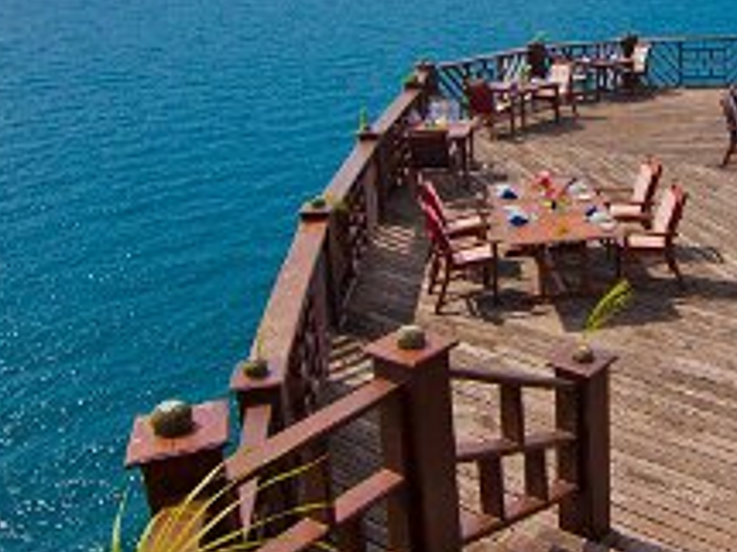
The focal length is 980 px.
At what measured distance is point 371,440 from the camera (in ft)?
21.5

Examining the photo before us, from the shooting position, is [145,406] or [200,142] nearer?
[145,406]

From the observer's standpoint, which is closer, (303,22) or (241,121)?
(241,121)

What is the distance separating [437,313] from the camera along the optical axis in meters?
8.44

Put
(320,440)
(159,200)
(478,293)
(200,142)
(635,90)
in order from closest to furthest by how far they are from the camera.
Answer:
(320,440), (478,293), (635,90), (159,200), (200,142)

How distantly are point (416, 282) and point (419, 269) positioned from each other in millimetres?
358

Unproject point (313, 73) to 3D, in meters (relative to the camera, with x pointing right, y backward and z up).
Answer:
(-2.68, -54.38, 10.91)

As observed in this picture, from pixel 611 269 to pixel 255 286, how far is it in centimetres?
1425

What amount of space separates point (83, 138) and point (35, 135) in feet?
6.70

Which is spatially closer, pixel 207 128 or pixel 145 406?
pixel 145 406

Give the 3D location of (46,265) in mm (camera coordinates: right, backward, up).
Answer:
(-6742, -24347, 358)

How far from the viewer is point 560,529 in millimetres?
5242

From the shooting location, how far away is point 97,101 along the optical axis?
45475mm

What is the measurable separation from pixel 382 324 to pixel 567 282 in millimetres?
1687

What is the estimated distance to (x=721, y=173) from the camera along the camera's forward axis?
38.0 ft

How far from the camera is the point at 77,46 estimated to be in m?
67.2

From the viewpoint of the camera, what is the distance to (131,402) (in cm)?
1759

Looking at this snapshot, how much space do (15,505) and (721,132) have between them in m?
10.8

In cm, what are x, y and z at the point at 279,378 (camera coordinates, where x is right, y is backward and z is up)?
(-34, -453, -43)

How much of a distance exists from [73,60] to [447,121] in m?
52.1

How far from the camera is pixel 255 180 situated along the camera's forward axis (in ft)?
104

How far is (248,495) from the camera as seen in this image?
376 centimetres

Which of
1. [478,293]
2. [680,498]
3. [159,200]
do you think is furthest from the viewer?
[159,200]
